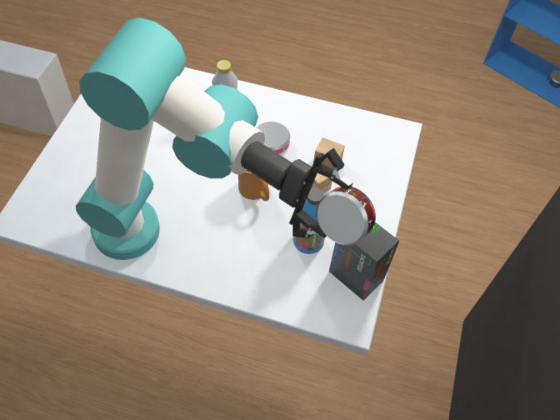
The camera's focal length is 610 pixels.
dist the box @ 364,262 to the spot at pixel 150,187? Approximately 0.427 m
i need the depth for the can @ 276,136 Approximately 1.356 m
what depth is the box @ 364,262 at Approximately 1.080 m
